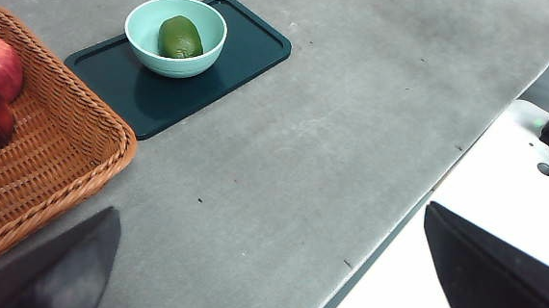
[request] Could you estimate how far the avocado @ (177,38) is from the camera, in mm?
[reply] 537 mm from the camera.
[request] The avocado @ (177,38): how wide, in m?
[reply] 0.05 m or so.
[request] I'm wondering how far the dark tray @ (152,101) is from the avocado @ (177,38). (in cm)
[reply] Roughly 8 cm.
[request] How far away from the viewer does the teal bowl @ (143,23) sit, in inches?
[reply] It's 22 in away.
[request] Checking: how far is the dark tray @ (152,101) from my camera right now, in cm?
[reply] Maybe 53 cm.
